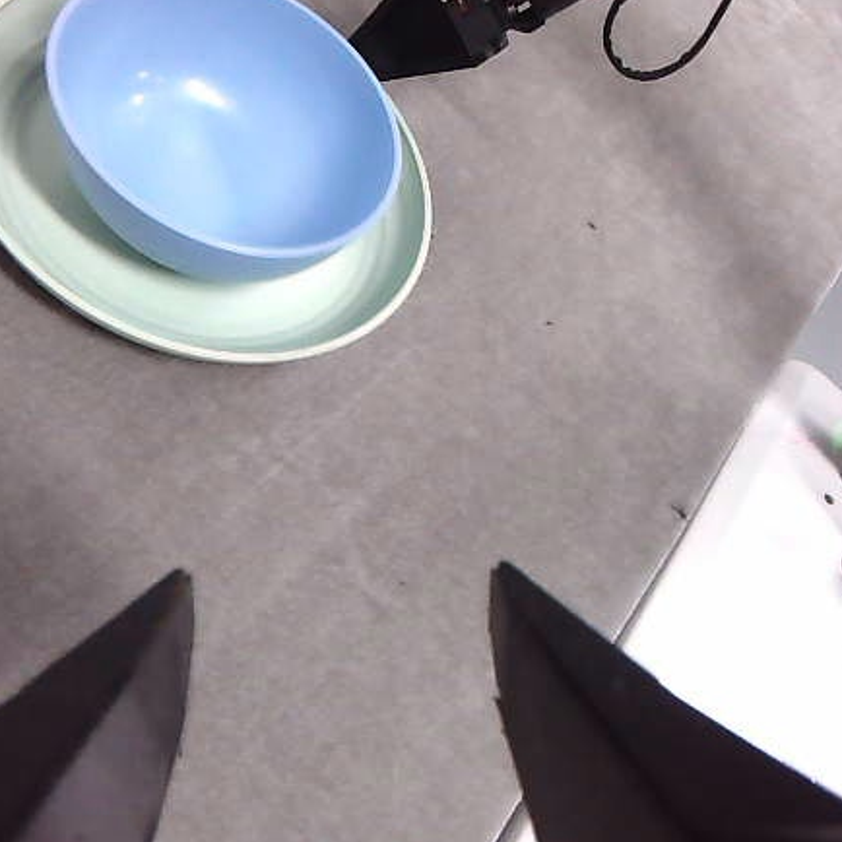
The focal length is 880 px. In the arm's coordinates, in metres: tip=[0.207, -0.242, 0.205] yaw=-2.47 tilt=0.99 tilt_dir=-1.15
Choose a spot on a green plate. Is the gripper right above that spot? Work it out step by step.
Green plate: pixel (291, 313)
Going straight down, the gripper lands at: (139, 796)
Offset right in the picture ~ 0.039 m
Offset up in the picture ~ 0.184 m
Picture right, in the arm's axes = (cos(yaw), sin(yaw)) = (cos(-2.47), sin(-2.47)) = (-0.783, -0.622)
Picture up, in the arm's axes = (-sin(yaw), cos(yaw)) = (0.622, -0.783)
Move = offset right * picture right + offset up * picture up = 0.039 * (-0.783, -0.622) + 0.184 * (0.622, -0.783) = (0.084, -0.168) m
Goal = tip + move = (0.207, -0.242) + (0.084, -0.168) = (0.291, -0.410) m
Length of the move = sqrt(0.084**2 + (-0.168)**2) = 0.188 m
Lined up (within 0.02 m)? 0.188 >= 0.02, so no
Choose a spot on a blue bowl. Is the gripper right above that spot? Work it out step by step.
Blue bowl: pixel (226, 121)
Going straight down, the gripper lands at: (139, 796)
Offset right in the picture ~ 0.001 m
Offset up in the picture ~ 0.273 m
Picture right, in the arm's axes = (cos(yaw), sin(yaw)) = (cos(-2.47), sin(-2.47)) = (-0.783, -0.622)
Picture up, in the arm's axes = (-sin(yaw), cos(yaw)) = (0.622, -0.783)
Move = offset right * picture right + offset up * picture up = 0.001 * (-0.783, -0.622) + 0.273 * (0.622, -0.783) = (0.169, -0.214) m
Goal = tip + move = (0.207, -0.242) + (0.169, -0.214) = (0.376, -0.456) m
Length of the move = sqrt(0.169**2 + (-0.214)**2) = 0.273 m
Lined up (within 0.02 m)? 0.273 >= 0.02, so no
